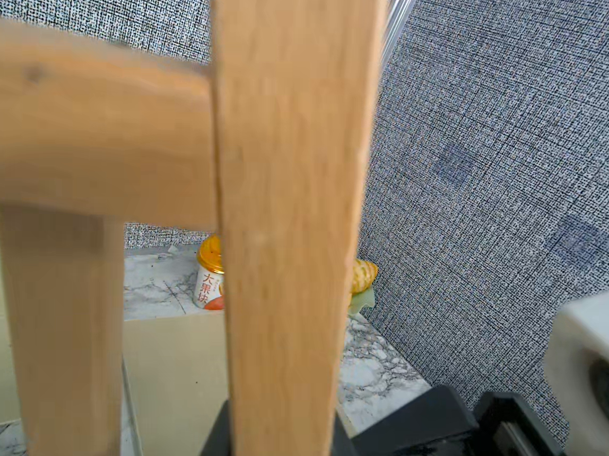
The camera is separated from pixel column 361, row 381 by 63.2 centimeters.
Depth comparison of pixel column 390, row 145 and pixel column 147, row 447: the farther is pixel column 390, row 145.
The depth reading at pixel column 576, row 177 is 59.4 centimeters.
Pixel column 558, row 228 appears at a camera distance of 61.4 centimeters.
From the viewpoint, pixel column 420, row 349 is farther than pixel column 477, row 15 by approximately 11.5 centimeters.
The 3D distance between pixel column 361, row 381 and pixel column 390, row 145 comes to 45.8 centimeters.
